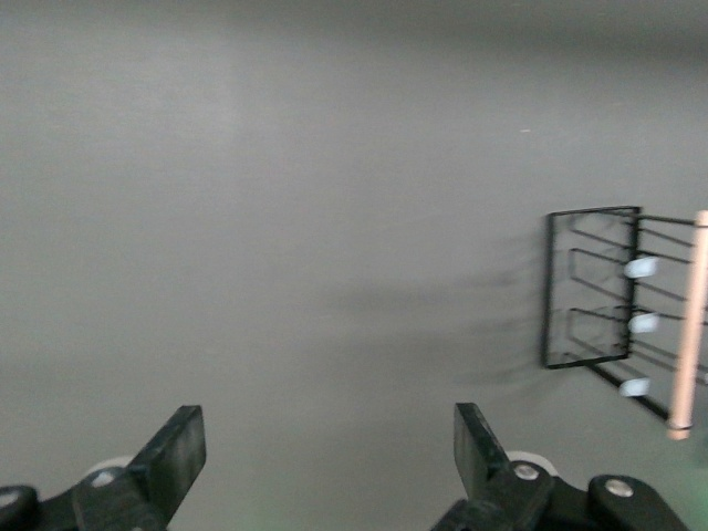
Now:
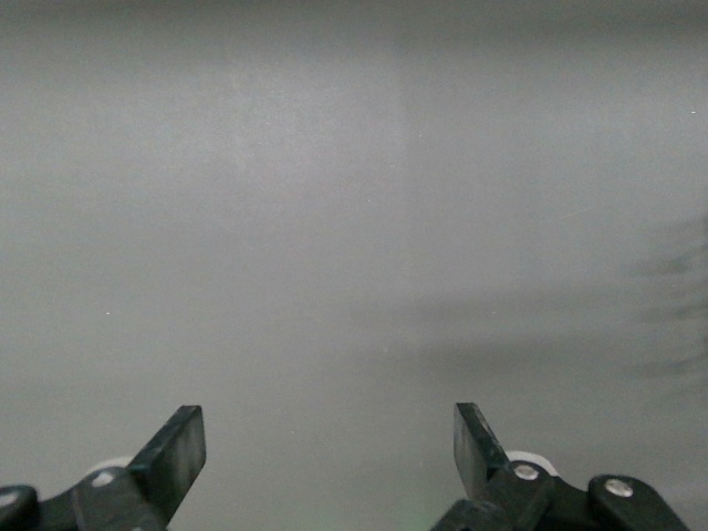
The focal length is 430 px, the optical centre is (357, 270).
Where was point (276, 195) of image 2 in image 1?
[86, 175]
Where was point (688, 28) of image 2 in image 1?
[520, 48]
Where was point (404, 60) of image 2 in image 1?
[235, 41]
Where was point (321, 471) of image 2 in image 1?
hidden
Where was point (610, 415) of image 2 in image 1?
[438, 421]
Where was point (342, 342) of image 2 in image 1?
[162, 341]
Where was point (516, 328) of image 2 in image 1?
[348, 332]
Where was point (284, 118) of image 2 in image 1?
[97, 90]
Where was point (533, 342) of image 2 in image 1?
[366, 348]
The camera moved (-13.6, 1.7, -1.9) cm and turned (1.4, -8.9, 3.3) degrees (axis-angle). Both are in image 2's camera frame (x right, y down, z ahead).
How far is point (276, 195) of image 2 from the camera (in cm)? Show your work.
Same point in image 1: (86, 175)
Lens distortion: small
Without the rotation = (86, 175) rotated by (-1.4, 8.9, -3.3) degrees = (168, 206)
Parallax in x = 168 − 276 = -108 px
Pixels from centre = 168 − 357 = -189 px
Depth = (focal length × move right − pixels from centre × move ahead) ÷ parallax = (430 × (-13.6) − (-189) × (-1.9)) ÷ (-108) = (-5848 − 359.1) ÷ (-108) = -6207.1 ÷ (-108) = 57.5 cm
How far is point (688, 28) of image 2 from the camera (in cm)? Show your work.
Same point in image 1: (520, 48)
Lens distortion: small
Without the rotation = (520, 48) rotated by (-1.4, 8.9, -3.3) degrees = (585, 34)
Parallax in x = 585 − 688 = -103 px
Pixels from centre = 585 − 357 = 228 px
Depth = (focal length × move right − pixels from centre × move ahead) ÷ parallax = (430 × (-13.6) − 228 × (-1.9)) ÷ (-103) = (-5848 − (-433.2)) ÷ (-103) = -5414.8 ÷ (-103) = 52.6 cm
